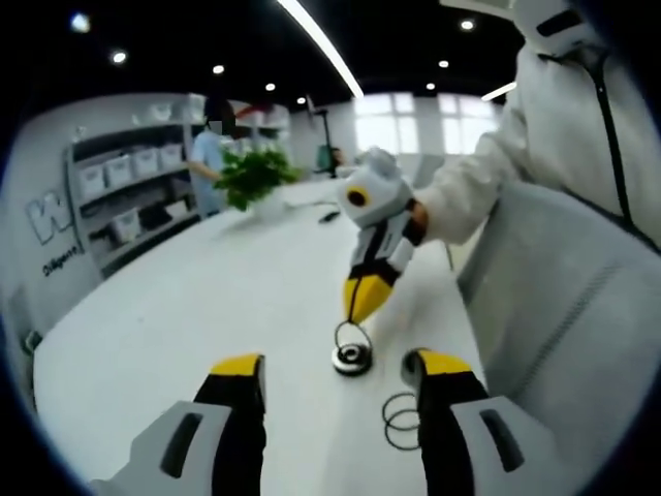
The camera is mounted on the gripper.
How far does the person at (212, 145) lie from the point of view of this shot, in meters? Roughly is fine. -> around 1.4 meters
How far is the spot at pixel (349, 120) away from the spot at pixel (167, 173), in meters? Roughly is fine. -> around 3.9 meters
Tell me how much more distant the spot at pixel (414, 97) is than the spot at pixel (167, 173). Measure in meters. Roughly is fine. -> around 2.1 meters
